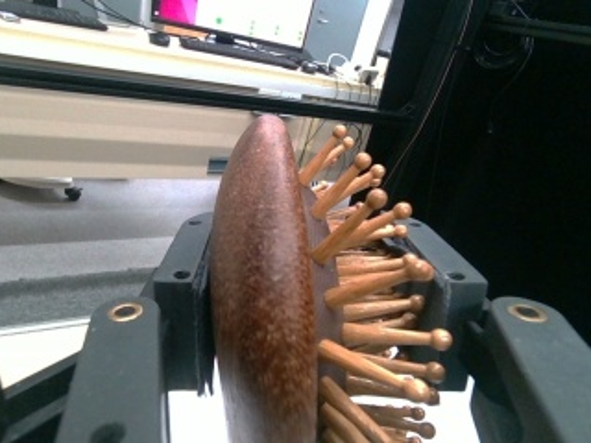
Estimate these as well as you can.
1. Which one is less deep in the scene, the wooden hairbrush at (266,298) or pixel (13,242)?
The wooden hairbrush at (266,298).
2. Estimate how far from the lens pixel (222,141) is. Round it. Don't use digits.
One hundred forty centimetres.
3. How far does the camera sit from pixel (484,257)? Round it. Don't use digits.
One hundred thirty-eight centimetres.
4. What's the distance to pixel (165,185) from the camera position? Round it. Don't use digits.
Two hundred three centimetres.
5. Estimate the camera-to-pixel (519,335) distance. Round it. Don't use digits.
Seven centimetres.
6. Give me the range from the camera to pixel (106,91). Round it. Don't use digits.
Eighty-four centimetres.
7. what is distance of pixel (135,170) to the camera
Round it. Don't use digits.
One hundred thirty-one centimetres.
